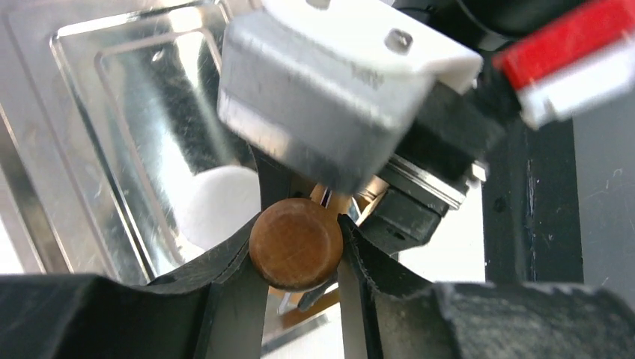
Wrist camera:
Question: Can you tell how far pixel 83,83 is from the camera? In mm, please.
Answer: About 237 millimeters.

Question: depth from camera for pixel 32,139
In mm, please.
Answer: Close to 226 millimeters.

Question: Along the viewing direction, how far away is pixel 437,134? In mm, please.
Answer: About 70 millimeters from the camera.

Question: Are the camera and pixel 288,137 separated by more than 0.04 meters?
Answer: Yes.

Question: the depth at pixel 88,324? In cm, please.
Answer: About 3.5 centimeters.

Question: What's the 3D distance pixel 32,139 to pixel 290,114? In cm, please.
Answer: I'd say 25.3 centimeters.

